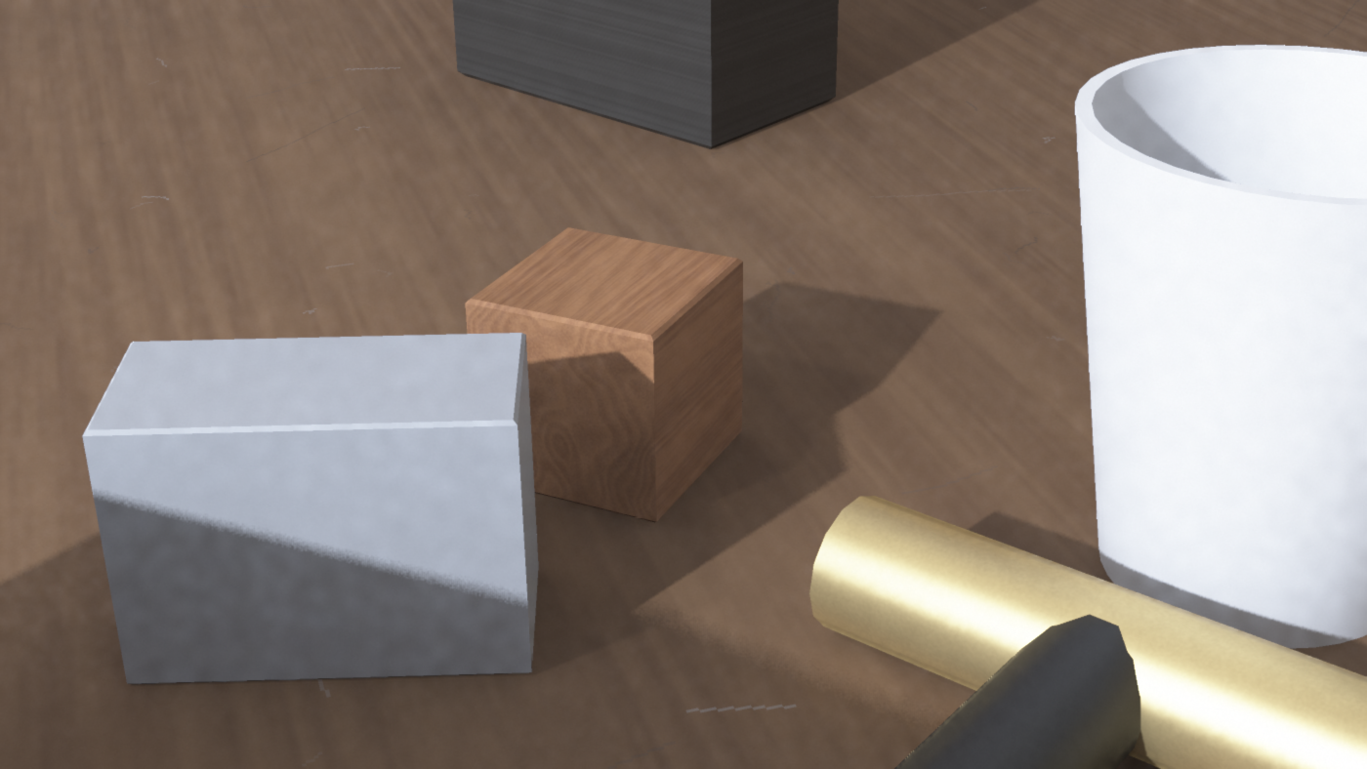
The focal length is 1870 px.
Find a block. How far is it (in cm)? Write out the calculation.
Location: (318, 507)
Edge pixels: (306, 338), (315, 678)
Span in the image = √((315 - 306)² + (678 - 338)²) = 340 px
Actual span ≈ 6.4 cm
Distance from the camera = focal length × actual span / span in the image = 1870 × 6.4 / 340 = 35.2 cm
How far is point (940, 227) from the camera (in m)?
0.541
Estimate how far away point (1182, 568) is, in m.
0.355
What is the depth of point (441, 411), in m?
0.329
